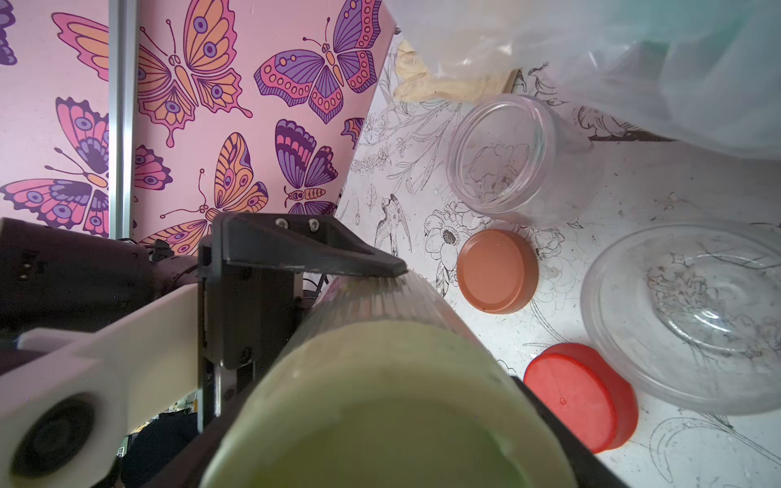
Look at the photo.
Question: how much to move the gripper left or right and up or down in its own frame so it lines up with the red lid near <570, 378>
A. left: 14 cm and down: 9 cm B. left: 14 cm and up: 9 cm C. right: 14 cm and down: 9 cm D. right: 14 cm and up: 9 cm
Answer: C.

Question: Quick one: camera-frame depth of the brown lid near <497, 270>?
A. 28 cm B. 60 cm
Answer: A.

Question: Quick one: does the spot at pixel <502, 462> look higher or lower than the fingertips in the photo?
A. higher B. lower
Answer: B.

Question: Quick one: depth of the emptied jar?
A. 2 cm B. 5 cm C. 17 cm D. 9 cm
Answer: C.

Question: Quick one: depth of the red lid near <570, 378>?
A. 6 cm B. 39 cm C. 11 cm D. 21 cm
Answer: D.

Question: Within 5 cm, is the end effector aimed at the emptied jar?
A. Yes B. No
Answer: B.

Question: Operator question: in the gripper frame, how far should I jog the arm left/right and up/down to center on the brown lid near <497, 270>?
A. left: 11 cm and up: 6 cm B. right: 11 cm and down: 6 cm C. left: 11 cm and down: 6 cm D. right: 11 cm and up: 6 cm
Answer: B.

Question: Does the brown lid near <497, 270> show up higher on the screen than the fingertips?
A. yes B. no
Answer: A.

